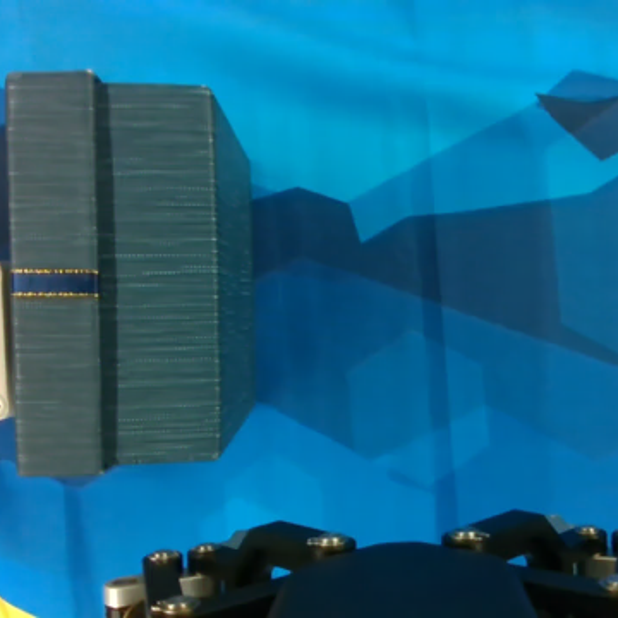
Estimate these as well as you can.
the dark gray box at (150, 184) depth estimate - 29.1 cm
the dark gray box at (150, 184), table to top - 14.9 cm
